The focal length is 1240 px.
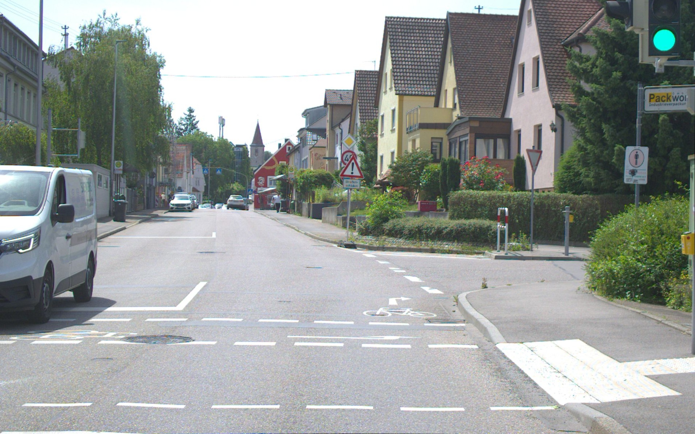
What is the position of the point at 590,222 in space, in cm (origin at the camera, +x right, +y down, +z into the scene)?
(747, 31, 3781)

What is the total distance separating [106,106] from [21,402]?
61622 mm

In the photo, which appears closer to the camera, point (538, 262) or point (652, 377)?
point (652, 377)

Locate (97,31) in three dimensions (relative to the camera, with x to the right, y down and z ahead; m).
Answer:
(-14.30, -10.38, 71.49)

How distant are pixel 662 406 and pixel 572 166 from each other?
3092 cm

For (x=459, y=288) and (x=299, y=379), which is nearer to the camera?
(x=299, y=379)

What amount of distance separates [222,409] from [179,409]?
337mm

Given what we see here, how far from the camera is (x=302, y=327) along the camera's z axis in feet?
50.7

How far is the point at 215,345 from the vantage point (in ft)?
44.5

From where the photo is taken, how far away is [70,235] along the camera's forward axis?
15.7 metres

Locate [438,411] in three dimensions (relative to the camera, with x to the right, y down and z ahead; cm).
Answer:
(72, 152, 955)

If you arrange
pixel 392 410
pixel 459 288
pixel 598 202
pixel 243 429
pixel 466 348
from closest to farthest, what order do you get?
pixel 243 429
pixel 392 410
pixel 466 348
pixel 459 288
pixel 598 202

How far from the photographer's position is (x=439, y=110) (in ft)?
222

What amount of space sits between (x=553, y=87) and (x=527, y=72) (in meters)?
3.98

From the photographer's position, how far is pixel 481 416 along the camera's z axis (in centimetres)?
921

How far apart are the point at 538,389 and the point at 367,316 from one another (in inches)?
269

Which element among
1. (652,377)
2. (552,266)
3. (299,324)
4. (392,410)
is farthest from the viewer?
(552,266)

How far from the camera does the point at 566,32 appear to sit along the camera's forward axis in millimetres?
50272

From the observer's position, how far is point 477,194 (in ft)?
145

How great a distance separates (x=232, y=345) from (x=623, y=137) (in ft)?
79.4

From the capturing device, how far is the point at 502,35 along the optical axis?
68072 millimetres

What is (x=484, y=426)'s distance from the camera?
28.7ft
